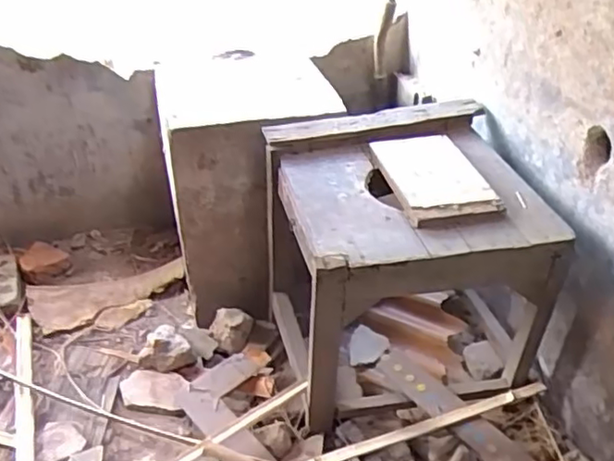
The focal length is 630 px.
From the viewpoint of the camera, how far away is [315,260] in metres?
0.941

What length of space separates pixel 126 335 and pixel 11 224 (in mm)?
508

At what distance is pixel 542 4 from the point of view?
1.056m

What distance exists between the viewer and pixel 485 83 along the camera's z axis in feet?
4.151

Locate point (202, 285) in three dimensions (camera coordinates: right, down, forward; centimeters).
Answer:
(-23.0, 12.1, 137.6)

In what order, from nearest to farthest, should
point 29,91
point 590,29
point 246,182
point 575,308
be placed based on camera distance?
point 590,29 < point 575,308 < point 246,182 < point 29,91

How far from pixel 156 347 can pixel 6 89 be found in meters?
0.741

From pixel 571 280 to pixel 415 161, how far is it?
0.337 metres

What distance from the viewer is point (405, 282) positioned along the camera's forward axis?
3.111 ft

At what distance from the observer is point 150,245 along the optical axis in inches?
63.08

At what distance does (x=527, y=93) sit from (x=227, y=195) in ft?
1.953

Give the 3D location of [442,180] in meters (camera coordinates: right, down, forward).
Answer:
(0.232, -0.085, 1.075)

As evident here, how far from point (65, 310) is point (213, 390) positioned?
0.465 m

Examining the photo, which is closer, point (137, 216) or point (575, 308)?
point (575, 308)

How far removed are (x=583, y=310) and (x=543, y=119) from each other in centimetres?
33.7

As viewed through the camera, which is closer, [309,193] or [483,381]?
[309,193]

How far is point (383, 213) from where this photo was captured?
3.356ft

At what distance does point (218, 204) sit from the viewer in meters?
1.280

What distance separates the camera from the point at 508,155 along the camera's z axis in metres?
1.201

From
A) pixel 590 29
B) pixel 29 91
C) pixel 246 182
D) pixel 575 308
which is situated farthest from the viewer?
pixel 29 91

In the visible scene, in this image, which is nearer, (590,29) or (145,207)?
(590,29)

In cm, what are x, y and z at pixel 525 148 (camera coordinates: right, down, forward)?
(40.0, -15.0, 115.0)

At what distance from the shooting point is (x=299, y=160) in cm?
116.3
